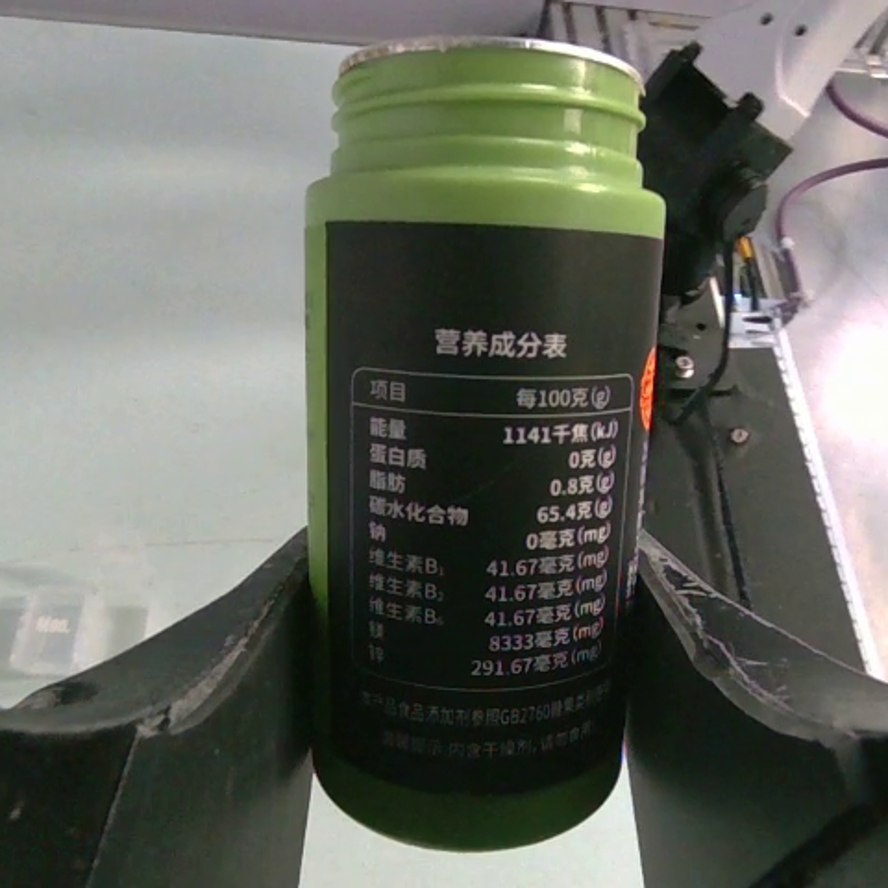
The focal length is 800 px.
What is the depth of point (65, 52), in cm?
58.5
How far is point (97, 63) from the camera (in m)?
0.584
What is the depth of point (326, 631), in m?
0.108
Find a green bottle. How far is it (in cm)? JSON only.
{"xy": [485, 221], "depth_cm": 8.7}
